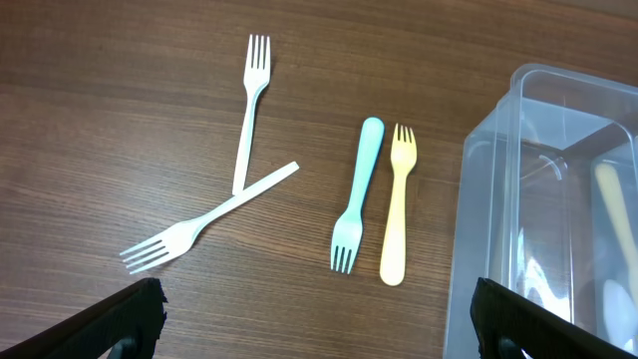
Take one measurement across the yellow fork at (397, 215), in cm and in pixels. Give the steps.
True span ~ 15.8 cm
Edge pixels: (391, 285), (406, 126)
Apparent span = sqrt((406 - 391)**2 + (285 - 126)**2) = 160 px
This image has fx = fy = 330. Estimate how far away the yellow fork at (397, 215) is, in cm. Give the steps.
Distance = focal length * true span / apparent span = 330 * 15.8 / 160 = 32.6 cm
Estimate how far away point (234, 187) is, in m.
0.30
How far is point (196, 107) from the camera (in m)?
0.33
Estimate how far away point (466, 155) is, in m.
0.33
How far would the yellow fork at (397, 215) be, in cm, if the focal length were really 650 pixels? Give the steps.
Distance = focal length * true span / apparent span = 650 * 15.8 / 160 = 64.2 cm
